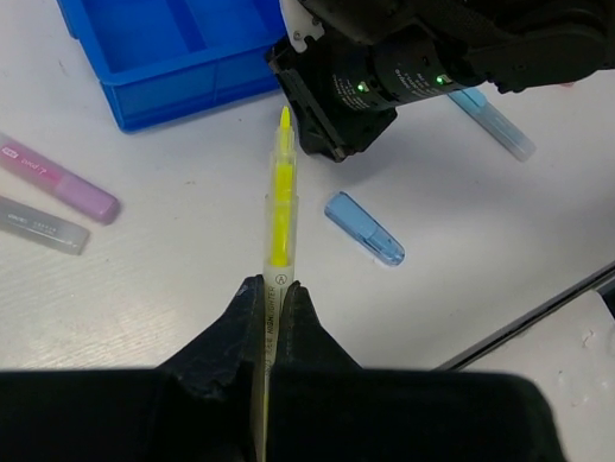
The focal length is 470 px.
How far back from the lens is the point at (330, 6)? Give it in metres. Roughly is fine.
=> 0.23 m
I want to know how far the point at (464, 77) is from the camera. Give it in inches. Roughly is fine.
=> 10 in
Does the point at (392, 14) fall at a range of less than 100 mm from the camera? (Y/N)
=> N
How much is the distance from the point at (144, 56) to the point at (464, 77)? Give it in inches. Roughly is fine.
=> 12 in
